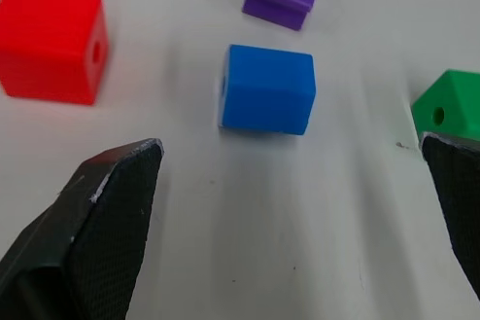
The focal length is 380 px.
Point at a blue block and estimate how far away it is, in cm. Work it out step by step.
Position in the image: (268, 88)
Endpoints: (263, 131), (273, 49)
Span in pixels = √((273 − 263)² + (131 − 49)²) = 83 px
Real span ≈ 3.0 cm
Distance = focal length × real span / span in pixels = 380 × 3.0 / 83 = 13.7 cm
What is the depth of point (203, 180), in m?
0.13
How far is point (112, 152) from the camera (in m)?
0.09
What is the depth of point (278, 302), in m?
0.12
